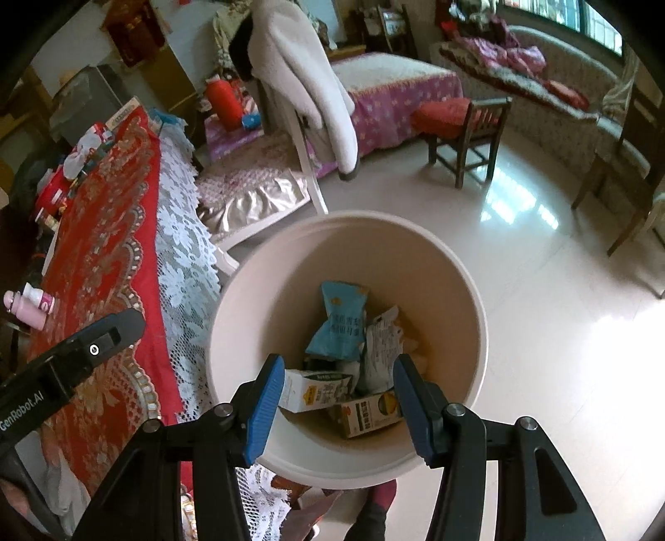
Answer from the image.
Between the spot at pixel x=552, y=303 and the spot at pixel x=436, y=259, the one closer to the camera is the spot at pixel x=436, y=259.
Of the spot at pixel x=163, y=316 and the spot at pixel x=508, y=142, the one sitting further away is the spot at pixel x=508, y=142.
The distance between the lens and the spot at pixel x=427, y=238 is 23.5 cm.
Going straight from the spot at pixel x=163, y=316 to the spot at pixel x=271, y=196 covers 57.5 cm.
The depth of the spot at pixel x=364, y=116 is 110.3 cm.
